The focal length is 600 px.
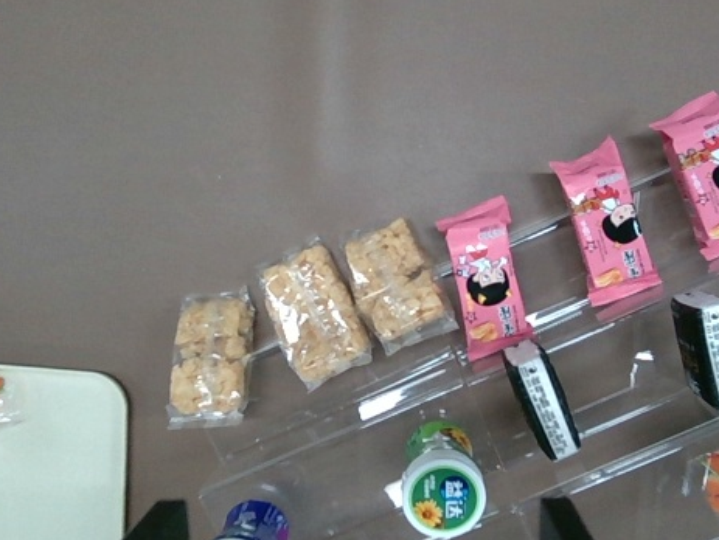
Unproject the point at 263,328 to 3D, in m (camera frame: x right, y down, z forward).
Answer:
(-0.086, 0.053, 0.551)

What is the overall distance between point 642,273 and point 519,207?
0.122 m

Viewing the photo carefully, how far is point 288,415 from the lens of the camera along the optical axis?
1.824 ft

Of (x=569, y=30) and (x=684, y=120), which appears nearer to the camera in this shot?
(x=684, y=120)

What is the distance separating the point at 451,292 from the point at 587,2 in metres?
0.279

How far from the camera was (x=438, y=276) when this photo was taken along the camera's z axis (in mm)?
511

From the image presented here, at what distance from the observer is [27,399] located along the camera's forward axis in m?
0.580

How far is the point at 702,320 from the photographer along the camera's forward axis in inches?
14.92

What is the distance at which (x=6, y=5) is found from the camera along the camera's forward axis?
566mm

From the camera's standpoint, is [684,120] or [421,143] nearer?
[684,120]

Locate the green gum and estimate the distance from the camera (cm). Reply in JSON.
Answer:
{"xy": [441, 488], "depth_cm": 38.1}

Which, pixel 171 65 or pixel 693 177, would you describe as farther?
pixel 171 65

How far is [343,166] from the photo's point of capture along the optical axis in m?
0.541

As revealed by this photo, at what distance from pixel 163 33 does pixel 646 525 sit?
2.052ft

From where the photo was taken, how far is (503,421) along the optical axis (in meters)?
0.535

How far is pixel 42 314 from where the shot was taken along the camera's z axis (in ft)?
1.889

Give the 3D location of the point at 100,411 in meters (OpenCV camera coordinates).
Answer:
(-0.242, 0.134, 0.573)

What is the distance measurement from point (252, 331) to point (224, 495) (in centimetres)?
16.3
